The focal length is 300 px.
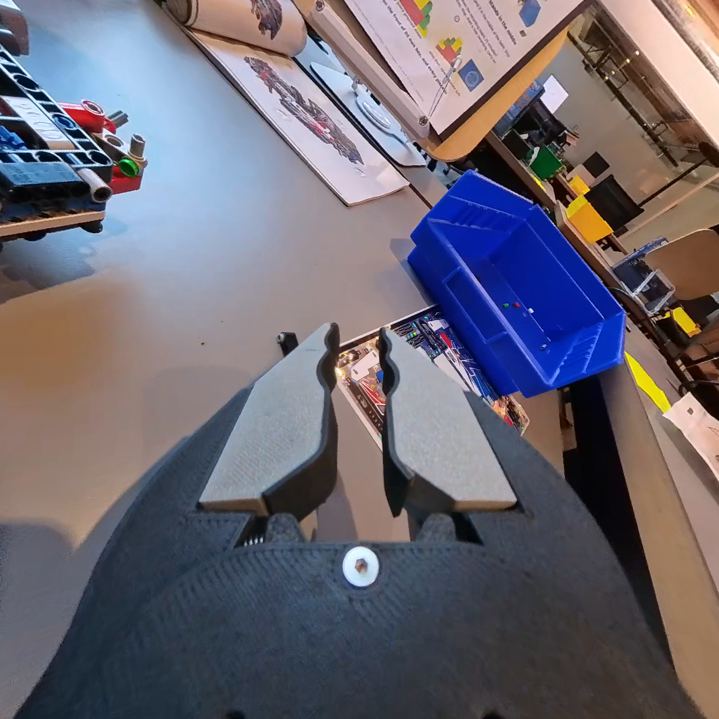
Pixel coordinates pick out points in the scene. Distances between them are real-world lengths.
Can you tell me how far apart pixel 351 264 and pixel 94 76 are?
0.22m

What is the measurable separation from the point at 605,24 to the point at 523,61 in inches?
268.35

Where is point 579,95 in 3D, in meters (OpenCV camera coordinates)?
(3.322, -3.982, 4.547)

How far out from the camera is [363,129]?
0.49m

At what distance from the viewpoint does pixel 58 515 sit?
101mm

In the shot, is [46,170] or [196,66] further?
[196,66]

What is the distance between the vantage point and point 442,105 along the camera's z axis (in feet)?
1.39

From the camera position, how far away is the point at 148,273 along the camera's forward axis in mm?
161

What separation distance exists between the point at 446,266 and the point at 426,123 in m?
0.27

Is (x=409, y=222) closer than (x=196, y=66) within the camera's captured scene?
No

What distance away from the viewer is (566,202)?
120.21 inches

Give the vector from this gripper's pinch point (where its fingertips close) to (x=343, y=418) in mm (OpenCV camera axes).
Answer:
(-9, 51, 35)

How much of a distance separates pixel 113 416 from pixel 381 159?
0.48 meters

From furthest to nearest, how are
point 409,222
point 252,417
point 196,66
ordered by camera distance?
point 409,222, point 196,66, point 252,417

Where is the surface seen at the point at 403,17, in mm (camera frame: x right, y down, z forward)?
(58, -455, 401)

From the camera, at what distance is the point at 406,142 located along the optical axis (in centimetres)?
58.9

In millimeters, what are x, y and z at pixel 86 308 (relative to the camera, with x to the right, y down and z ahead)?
(-123, -23, 136)

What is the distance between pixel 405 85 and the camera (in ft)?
1.36

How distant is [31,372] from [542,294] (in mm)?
581

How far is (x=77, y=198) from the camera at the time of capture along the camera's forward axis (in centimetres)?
10.5

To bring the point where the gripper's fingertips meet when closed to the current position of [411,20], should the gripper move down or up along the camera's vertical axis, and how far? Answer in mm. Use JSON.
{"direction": "up", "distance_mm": 437}

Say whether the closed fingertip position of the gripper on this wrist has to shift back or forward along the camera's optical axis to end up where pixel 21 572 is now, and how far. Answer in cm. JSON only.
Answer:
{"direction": "back", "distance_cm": 6.1}

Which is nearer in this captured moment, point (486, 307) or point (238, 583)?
point (238, 583)

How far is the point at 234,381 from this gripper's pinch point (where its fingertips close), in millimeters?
71

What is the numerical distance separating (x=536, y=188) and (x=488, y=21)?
3.922 feet

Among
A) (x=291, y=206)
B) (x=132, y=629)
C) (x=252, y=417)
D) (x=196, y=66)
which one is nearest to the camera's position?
(x=132, y=629)

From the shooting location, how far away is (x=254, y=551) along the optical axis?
0.05 meters
